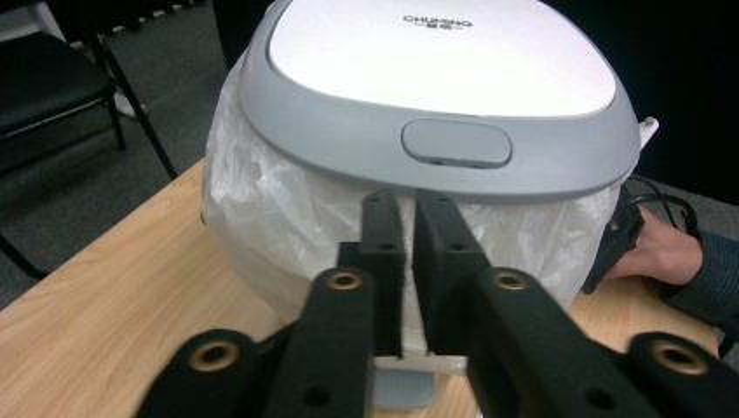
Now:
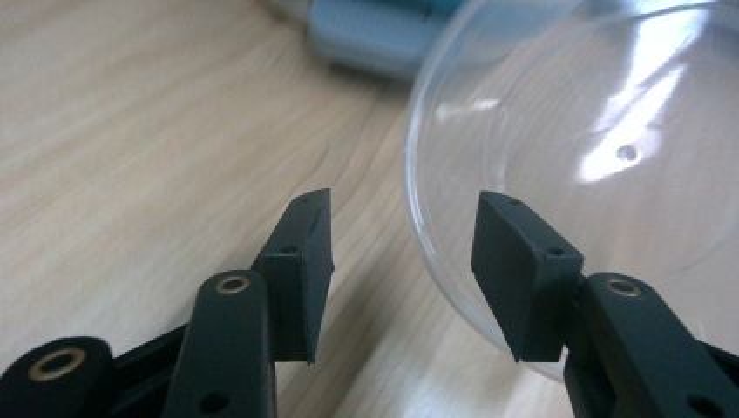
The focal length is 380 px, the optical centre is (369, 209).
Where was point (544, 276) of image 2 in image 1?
on the gripper
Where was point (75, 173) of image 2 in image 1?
out of view
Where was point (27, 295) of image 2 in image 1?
out of view
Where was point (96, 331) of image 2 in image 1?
out of view
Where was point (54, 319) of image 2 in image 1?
out of view
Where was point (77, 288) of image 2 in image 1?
out of view
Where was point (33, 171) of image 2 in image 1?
out of view
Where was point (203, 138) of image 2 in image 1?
out of view
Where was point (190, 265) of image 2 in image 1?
out of view
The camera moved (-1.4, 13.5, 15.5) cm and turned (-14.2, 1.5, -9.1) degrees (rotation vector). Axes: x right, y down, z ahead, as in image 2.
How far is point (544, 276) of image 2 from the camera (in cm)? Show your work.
Match in image 1: it moves with the camera, so can't triangulate
Depth by eye ~ 7.4 cm
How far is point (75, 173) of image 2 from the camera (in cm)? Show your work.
Match in image 1: out of view, so can't triangulate
Depth by eye ~ 13.7 cm
